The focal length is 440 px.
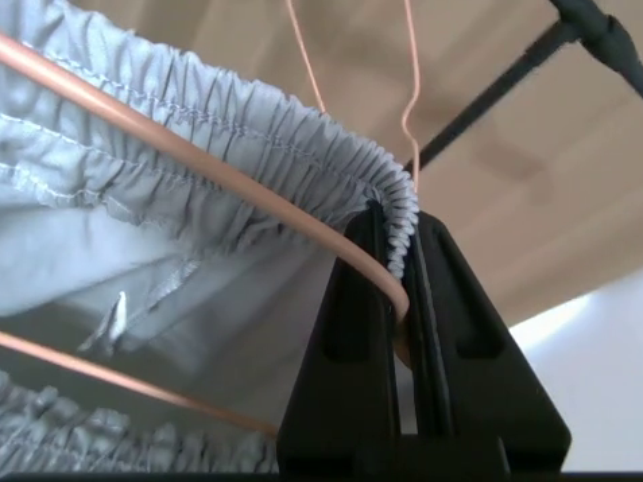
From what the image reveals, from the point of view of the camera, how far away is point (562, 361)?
3.196 feet

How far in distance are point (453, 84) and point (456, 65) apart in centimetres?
3.6

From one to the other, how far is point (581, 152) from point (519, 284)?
1.293 feet

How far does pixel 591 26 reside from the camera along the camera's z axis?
0.350 m

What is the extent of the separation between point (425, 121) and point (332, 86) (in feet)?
0.608

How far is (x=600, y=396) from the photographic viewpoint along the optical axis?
0.888 m

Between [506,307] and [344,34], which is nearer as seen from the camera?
[344,34]

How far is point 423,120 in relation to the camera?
789mm

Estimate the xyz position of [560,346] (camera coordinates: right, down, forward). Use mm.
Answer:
(572, 254, 990)

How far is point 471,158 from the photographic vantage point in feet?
2.779

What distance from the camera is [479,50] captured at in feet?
2.195

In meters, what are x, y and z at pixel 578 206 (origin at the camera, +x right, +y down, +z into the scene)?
(0.528, -0.071, 0.845)

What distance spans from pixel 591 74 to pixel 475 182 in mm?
287

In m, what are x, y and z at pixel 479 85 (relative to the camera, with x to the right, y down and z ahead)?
(0.270, -0.266, 0.719)

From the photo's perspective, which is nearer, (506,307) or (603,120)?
(603,120)

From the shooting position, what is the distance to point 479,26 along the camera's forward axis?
638 mm

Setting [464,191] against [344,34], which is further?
[464,191]

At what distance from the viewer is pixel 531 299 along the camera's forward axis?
1071 millimetres

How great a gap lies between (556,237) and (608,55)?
0.634m

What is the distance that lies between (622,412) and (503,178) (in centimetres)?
55.1

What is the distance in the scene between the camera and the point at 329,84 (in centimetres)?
73.4
